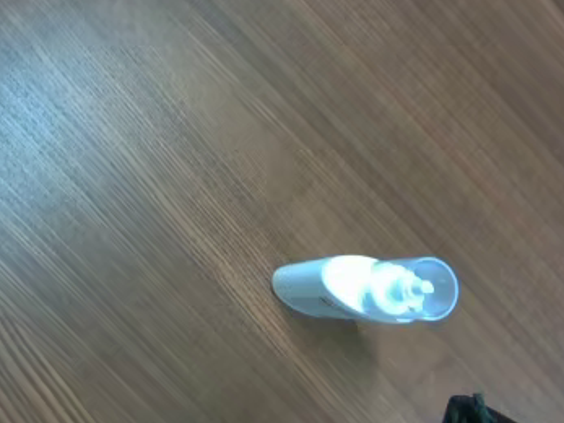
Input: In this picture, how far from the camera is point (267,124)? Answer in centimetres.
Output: About 40 cm.
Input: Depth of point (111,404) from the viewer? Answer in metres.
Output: Somewhere near 0.33 m.
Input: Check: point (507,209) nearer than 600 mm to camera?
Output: yes
